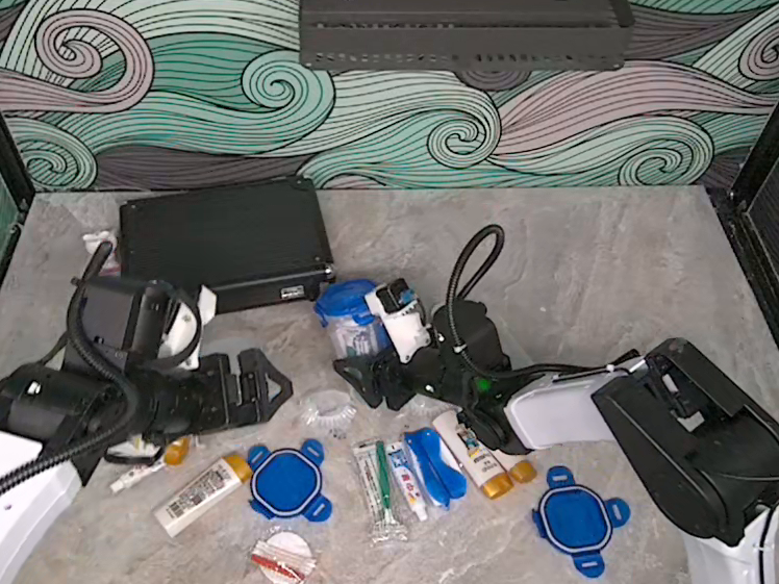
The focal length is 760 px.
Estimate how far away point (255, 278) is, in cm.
104.4
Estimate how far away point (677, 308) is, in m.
1.090
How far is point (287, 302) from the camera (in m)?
1.072
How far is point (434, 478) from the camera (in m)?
0.919
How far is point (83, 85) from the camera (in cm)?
112.5
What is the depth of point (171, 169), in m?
1.247
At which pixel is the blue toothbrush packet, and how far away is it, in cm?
(441, 478), 92.1 cm
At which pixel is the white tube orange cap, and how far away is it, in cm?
(234, 471), 91.0 cm
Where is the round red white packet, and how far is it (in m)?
(284, 558), 0.859 m
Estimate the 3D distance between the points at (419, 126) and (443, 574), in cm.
65.4
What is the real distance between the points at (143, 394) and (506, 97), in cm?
76.5
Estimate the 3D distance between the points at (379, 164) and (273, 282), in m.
0.313
